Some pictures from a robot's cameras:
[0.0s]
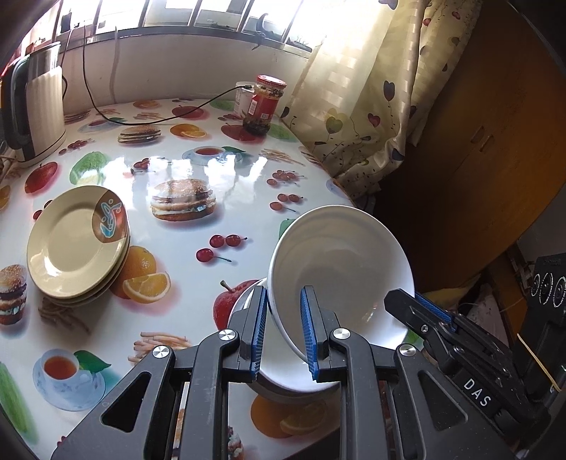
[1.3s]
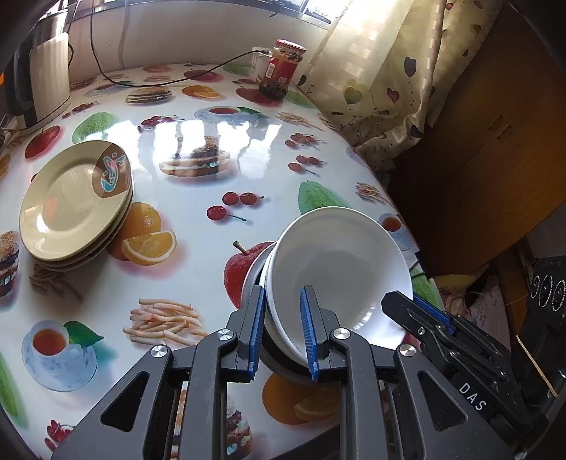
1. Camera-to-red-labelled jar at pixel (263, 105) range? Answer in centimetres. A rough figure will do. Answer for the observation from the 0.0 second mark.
40 centimetres
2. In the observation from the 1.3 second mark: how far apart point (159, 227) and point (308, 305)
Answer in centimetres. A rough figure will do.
16 centimetres
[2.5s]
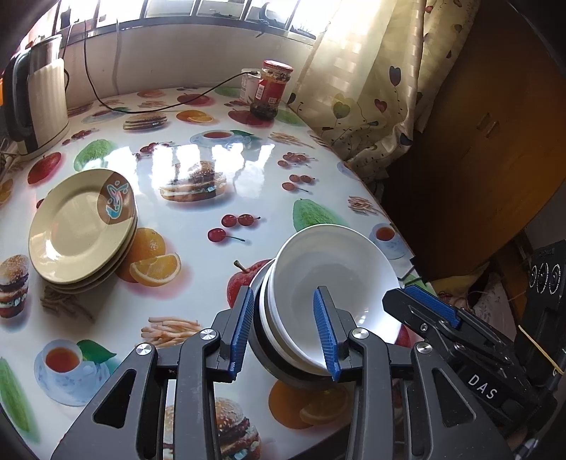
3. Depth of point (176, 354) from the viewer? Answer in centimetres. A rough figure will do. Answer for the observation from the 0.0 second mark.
7 centimetres
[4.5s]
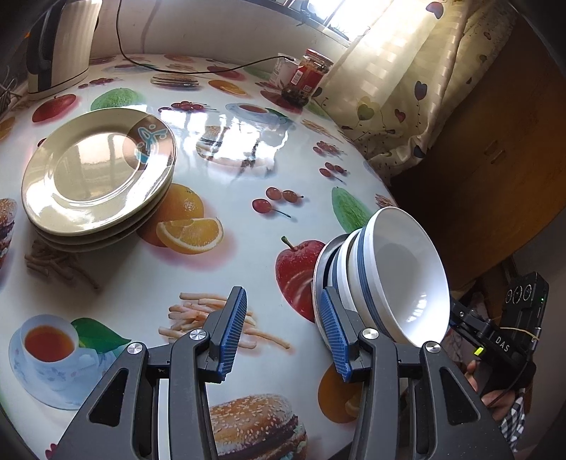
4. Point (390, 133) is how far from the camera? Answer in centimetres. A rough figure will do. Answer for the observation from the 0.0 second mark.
57 centimetres
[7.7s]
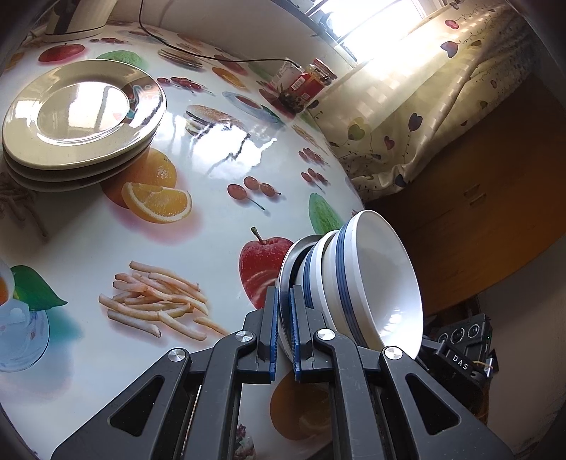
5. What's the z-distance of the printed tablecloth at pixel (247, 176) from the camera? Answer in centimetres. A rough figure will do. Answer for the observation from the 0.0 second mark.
35 centimetres
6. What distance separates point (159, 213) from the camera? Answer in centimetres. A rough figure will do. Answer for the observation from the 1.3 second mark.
19 centimetres
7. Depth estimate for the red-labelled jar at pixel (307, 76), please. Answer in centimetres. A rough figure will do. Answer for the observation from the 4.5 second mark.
36 centimetres
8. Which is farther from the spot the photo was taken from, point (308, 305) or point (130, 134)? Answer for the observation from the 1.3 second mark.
point (130, 134)
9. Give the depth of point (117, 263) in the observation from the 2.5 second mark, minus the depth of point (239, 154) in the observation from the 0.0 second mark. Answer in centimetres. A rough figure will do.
-23 centimetres
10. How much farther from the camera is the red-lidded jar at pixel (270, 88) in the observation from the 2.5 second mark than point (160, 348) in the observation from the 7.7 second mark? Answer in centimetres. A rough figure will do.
28 centimetres
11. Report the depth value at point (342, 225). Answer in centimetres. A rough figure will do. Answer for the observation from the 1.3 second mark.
15 centimetres
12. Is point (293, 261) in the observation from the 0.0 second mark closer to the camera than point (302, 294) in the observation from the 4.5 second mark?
yes
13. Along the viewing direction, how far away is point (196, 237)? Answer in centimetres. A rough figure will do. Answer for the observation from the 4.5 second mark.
16 centimetres
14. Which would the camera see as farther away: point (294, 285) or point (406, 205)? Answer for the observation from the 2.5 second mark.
point (406, 205)
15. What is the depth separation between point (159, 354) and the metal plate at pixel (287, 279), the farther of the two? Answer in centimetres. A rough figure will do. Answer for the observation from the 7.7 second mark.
4 centimetres
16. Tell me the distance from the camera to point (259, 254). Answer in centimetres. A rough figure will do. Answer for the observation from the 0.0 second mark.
27 centimetres
